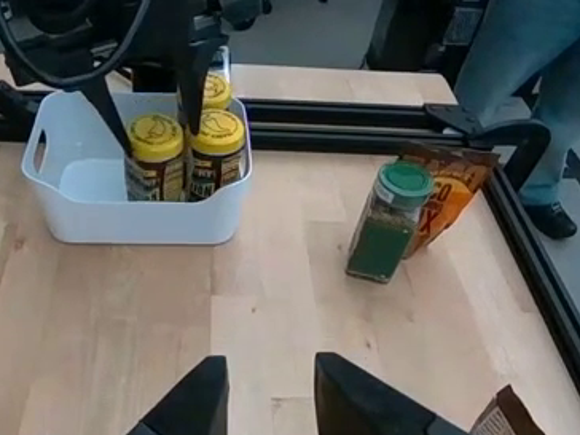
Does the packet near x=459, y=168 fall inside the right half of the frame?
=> Yes.
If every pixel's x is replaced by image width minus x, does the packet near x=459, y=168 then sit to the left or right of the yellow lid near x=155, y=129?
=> Left.
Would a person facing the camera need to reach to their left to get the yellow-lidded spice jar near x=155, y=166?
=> No.
